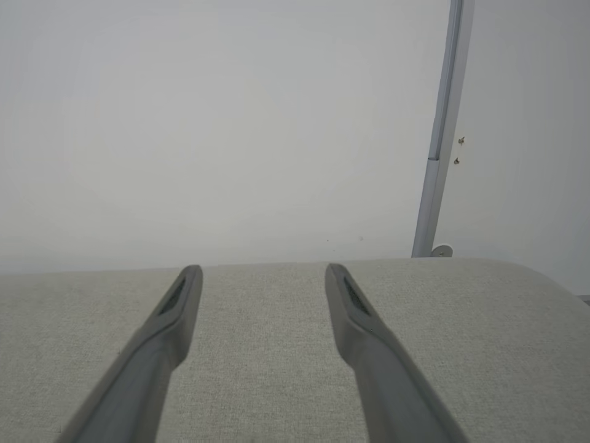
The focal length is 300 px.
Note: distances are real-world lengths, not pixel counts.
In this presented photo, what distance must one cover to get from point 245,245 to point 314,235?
13.8 cm

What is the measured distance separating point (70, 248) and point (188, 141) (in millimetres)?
348

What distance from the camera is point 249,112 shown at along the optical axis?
50.3 centimetres

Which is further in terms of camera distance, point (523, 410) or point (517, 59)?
point (517, 59)

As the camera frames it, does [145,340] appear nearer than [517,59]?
Yes

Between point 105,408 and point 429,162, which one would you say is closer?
point 105,408

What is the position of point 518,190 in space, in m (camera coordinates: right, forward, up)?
(0.436, 0.641, 0.061)

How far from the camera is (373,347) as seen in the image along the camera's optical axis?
74 millimetres

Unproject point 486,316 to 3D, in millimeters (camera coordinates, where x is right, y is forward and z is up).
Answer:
(199, 340, -100)

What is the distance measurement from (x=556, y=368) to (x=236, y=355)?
0.28 m

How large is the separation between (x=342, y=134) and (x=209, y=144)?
0.23 m

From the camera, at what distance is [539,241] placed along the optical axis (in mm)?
691

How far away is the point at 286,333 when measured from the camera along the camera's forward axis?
1.027 feet

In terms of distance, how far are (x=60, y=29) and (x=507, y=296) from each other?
0.73m

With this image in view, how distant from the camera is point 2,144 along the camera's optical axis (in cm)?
47.8

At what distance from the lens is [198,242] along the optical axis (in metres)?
0.59

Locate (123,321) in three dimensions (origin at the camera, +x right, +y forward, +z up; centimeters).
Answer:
(-20.0, 33.0, -11.7)

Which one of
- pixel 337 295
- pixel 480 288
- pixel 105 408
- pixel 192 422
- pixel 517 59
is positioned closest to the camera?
pixel 105 408

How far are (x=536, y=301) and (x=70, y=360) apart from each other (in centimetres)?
51.0

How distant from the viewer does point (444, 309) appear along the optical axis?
349mm

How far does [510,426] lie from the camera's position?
234mm

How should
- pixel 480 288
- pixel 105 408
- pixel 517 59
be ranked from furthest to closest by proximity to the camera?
pixel 517 59
pixel 480 288
pixel 105 408

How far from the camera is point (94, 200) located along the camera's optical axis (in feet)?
1.76
